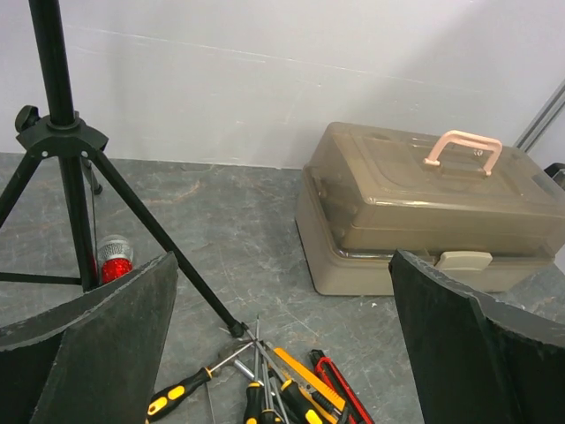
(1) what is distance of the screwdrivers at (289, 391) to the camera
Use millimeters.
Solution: approx. 451 millimeters
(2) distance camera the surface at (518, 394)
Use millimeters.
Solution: approx. 68 millimeters
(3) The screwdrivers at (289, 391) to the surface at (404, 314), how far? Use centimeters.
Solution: approx. 36.9 centimeters
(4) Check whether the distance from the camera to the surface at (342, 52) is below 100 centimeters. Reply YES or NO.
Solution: YES
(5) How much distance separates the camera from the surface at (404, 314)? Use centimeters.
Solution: approx. 13.0 centimeters
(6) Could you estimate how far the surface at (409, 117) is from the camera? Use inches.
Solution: approx. 32.3 inches
